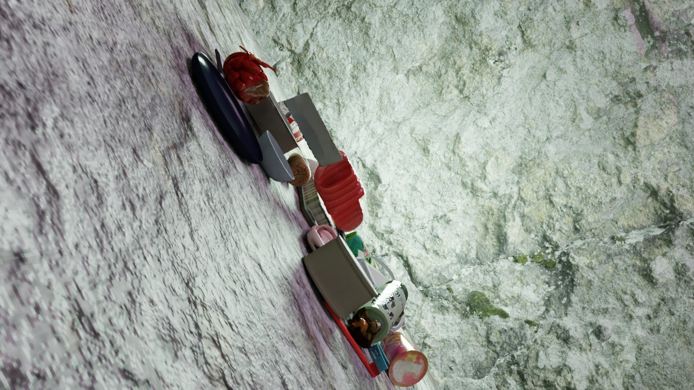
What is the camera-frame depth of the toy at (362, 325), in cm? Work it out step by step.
Opposite edges: (348, 320), (371, 344)
Actual size parallel to the image plane ≈ 6.1 cm
Size in pixels = √((371 − 348)² + (344 − 320)²) = 33 px
Focal length ≈ 500 px
Distance from the camera = focal length × actual size / size in pixels = 500 × 6.1 / 33 = 92.4 cm
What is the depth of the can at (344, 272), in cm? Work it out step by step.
Opposite edges: (319, 247), (358, 307)
Actual size parallel to the image plane ≈ 12.4 cm
Size in pixels = √((358 − 319)² + (307 − 247)²) = 72 px
Distance from the camera = focal length × actual size / size in pixels = 500 × 12.4 / 72 = 86.1 cm
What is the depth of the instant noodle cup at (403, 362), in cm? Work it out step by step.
Opposite edges: (400, 332), (400, 386)
Actual size parallel to the image plane ≈ 13.0 cm
Size in pixels = 386 − 332 = 54 px
Distance from the camera = focal length × actual size / size in pixels = 500 × 13.0 / 54 = 120.4 cm
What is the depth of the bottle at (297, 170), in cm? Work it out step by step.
Opposite edges: (296, 153), (300, 186)
Actual size parallel to the image plane ≈ 8.2 cm
Size in pixels = √((300 − 296)² + (186 − 153)²) = 33 px
Distance from the camera = focal length × actual size / size in pixels = 500 × 8.2 / 33 = 124.2 cm
